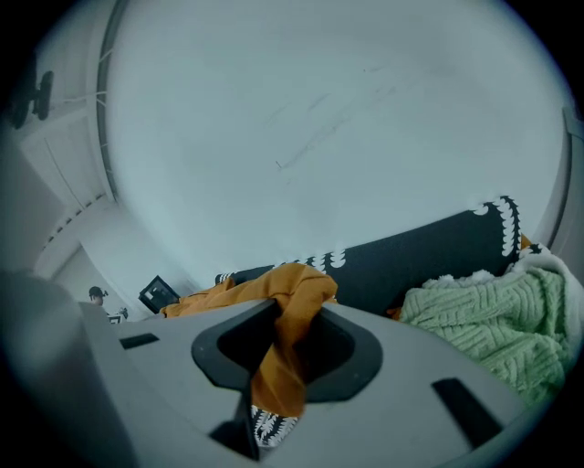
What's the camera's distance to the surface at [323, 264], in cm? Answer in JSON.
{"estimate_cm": 40.2}
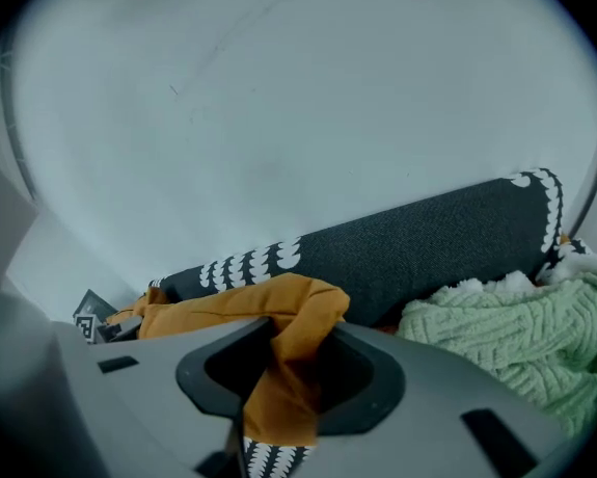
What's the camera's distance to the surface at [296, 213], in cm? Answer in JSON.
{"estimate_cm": 24.8}
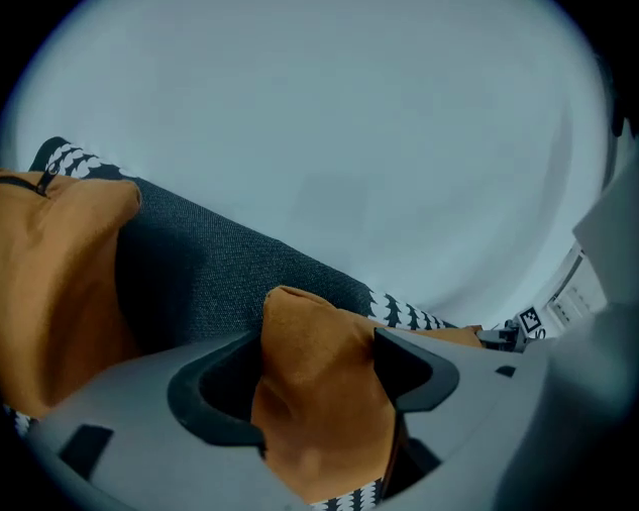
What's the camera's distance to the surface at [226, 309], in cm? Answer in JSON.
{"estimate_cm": 13.0}
